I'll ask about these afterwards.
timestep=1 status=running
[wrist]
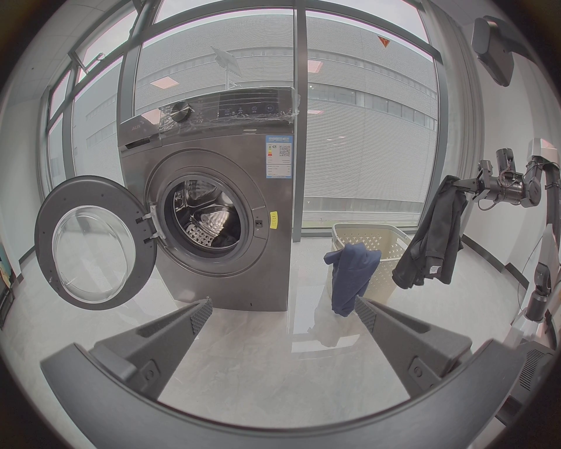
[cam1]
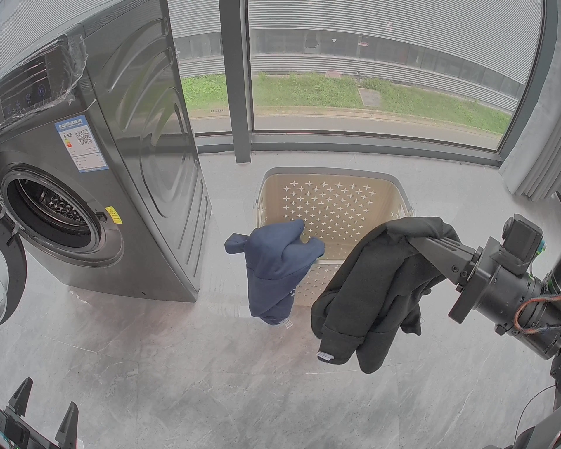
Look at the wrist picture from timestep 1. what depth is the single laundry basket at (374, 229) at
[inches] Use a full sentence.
The single laundry basket at (374, 229) has a depth from the camera of 28.5 inches.

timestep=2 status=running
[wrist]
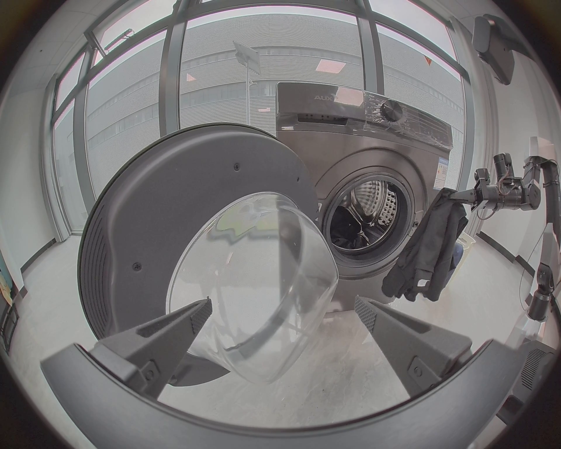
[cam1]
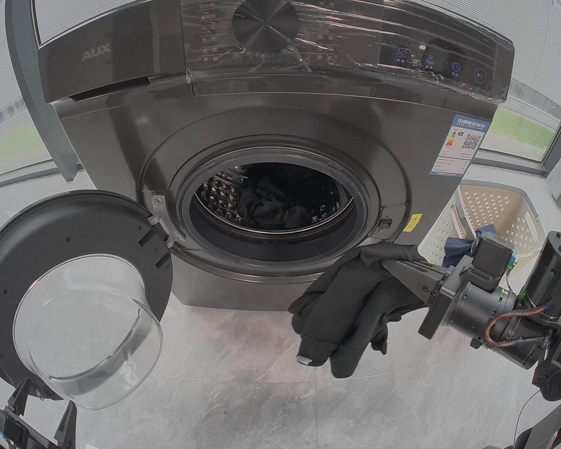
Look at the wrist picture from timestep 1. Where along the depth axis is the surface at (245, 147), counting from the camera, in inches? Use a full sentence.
Along the camera's viewing axis, the surface at (245, 147) is 13.8 inches out.

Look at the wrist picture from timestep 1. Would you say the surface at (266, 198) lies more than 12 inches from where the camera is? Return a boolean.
True

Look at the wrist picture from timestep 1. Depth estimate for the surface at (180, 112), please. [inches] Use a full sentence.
The camera is separated from the surface at (180, 112) by 11.4 inches.

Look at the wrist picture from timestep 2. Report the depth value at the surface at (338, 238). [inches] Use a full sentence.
The range from the camera to the surface at (338, 238) is 25.8 inches.

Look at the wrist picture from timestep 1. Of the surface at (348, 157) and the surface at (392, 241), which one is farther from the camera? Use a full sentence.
Of the pair the surface at (392, 241) and the surface at (348, 157), the one farther out is the surface at (348, 157).

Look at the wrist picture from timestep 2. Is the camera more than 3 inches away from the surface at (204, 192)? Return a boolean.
True

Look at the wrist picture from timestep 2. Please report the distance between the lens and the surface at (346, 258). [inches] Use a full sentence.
The z-distance from the camera to the surface at (346, 258) is 19.4 inches.

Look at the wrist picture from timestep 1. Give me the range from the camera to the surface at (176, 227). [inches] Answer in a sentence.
The camera's distance to the surface at (176, 227) comes out to 20.3 inches.

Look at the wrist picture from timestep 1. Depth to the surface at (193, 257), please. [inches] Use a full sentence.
The camera sees the surface at (193, 257) at a depth of 20.1 inches.

